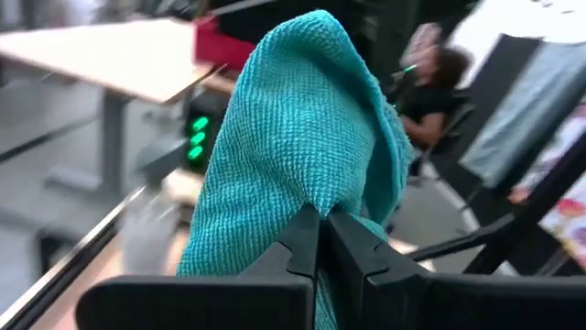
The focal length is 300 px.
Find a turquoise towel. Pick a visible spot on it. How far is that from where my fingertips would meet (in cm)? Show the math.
Where the fingertips would meet: at (322, 219), depth ≈ 11.0 cm
Turquoise towel: at (316, 196), depth ≈ 10.0 cm
Ahead = object depth − fingertip depth = 10.0 − 11.0 = -1.0 cm
Right of the fingertips ≈ -0.3 cm
Down from the fingertips ≈ -0.9 cm
Straight-line distance = √(ahead² + right² + down²) = √((-1.0)² + (-0.3)² + (-0.9)²) = 1.4 cm
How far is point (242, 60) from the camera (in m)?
1.80
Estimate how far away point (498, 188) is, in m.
2.70
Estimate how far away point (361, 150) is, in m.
0.12
